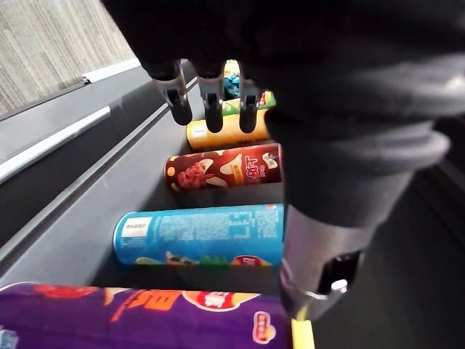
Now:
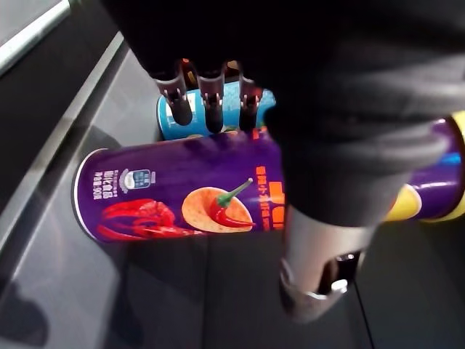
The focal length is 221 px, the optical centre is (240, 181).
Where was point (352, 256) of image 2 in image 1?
on the gripper
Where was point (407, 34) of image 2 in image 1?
on the gripper
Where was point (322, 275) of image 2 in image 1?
on the gripper
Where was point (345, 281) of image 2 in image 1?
on the gripper
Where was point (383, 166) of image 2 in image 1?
on the gripper
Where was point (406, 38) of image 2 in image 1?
on the gripper
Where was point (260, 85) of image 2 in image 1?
on the gripper
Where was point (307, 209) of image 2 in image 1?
on the gripper
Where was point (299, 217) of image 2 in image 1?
on the gripper
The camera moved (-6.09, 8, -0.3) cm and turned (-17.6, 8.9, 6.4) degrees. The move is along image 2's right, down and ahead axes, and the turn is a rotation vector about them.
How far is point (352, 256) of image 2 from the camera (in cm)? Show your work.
In image 1: it moves with the camera, so can't triangulate
Estimated depth ≈ 7.2 cm
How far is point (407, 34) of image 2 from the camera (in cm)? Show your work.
In image 1: it moves with the camera, so can't triangulate
Estimated depth ≈ 3.9 cm
